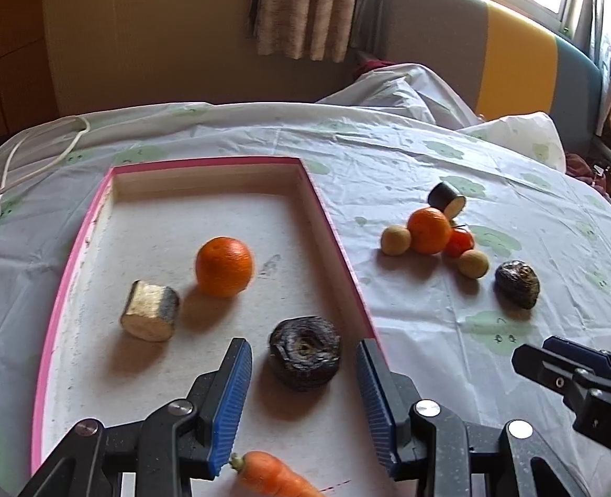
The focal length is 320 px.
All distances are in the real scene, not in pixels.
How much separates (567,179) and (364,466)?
655mm

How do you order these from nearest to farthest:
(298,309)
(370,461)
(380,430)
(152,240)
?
(380,430) < (370,461) < (298,309) < (152,240)

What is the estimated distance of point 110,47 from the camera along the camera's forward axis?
102.2cm

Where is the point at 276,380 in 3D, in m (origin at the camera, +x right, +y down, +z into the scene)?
(-0.017, 0.076, 0.174)

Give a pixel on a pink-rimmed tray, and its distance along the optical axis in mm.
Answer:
(64, 283), 165 mm

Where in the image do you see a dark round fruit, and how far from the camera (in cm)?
(304, 352), 16.7 cm

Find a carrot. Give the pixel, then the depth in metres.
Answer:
(281,481), 0.119 metres

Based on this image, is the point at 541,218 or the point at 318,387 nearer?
the point at 318,387

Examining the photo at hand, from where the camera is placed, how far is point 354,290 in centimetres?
19.7

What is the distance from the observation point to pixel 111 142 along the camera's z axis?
0.358m

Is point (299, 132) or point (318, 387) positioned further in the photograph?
point (299, 132)

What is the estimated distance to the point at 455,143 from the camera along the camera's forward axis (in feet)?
1.525

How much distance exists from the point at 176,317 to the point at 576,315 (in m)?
0.364

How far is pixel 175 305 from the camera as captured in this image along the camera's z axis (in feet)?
0.579

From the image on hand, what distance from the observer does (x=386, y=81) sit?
0.714 m

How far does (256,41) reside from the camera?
1042mm

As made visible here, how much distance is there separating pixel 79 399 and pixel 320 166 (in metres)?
0.319

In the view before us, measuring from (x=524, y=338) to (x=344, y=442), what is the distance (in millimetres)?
176

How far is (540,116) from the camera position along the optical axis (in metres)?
0.607

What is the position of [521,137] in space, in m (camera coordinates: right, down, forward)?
(0.504, -0.263, 0.597)

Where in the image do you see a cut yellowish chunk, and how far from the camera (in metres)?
[150, 309], 0.163 metres
